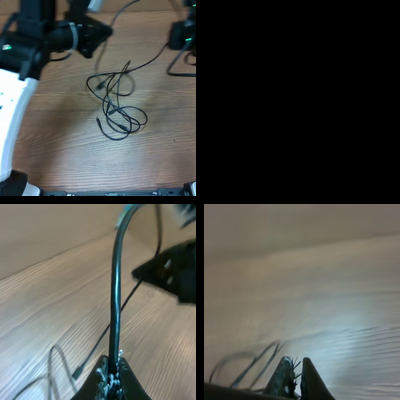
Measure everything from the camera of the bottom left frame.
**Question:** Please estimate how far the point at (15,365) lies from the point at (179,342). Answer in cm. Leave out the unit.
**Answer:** 53.4

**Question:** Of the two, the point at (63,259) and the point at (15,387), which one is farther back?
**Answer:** point at (63,259)

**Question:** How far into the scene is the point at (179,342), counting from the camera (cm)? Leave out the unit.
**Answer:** 62.8

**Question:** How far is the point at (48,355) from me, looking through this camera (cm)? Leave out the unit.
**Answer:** 48.6

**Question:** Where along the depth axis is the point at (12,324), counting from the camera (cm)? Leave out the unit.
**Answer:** 50.8

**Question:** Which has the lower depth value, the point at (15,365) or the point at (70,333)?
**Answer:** point at (15,365)

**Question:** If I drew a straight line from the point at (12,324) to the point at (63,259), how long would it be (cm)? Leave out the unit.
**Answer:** 31.4

